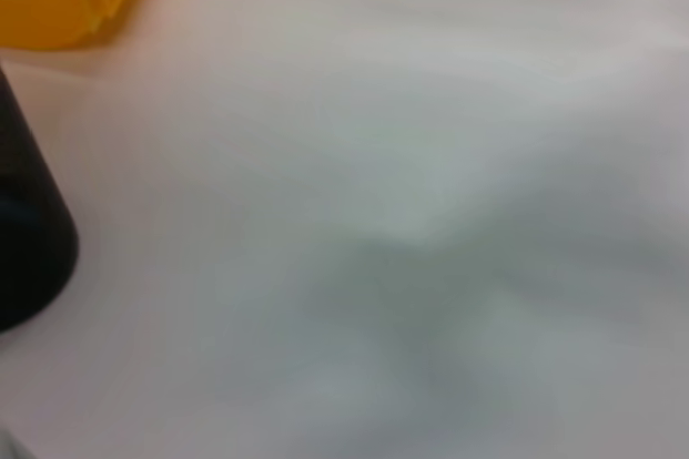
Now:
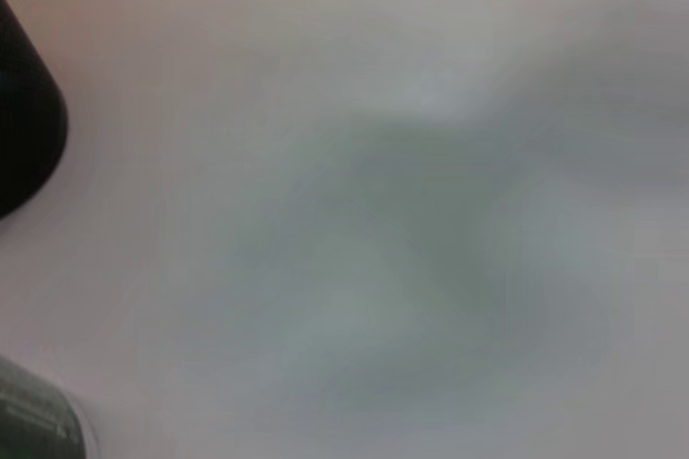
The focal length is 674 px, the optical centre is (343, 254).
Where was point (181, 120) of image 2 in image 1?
[174, 249]
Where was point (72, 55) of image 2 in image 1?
[86, 192]
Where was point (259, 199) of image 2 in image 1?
[236, 317]
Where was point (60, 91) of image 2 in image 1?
[74, 221]
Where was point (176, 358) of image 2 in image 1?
[157, 454]
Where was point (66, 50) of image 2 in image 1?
[81, 187]
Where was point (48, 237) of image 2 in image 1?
[53, 345]
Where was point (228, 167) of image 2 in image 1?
[211, 290]
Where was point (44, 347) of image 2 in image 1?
[43, 441]
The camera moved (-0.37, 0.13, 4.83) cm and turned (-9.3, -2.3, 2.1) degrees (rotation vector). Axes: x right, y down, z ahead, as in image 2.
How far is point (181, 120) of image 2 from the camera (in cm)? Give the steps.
Same point in image 1: (174, 249)
Lens distortion: small
With the camera's turn undone = (174, 249) rotated by (9.3, 2.3, -2.1) degrees = (198, 145)
Parallax in y = 145 - 120 = 25 px
Pixels from centre = 145 - 254 = -109 px
Depth = (focal length * move down - pixels from centre * move ahead) / parallax = (674 * 0.13 - (-109) * 4.83) / 25 = (87.62 - (-526.47)) / 25 = 614.09 / 25 = 24.6 cm
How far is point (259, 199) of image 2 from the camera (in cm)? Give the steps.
Same point in image 1: (236, 317)
Lens distortion: small
With the camera's turn undone = (236, 317) rotated by (9.3, 2.3, -2.1) degrees = (264, 211)
Parallax in y = 211 - 199 = 12 px
Pixels from centre = 211 - 254 = -43 px
Depth = (focal length * move down - pixels from centre * move ahead) / parallax = (674 * 0.13 - (-43) * 4.83) / 12 = (87.62 - (-207.69)) / 12 = 295.31 / 12 = 24.6 cm
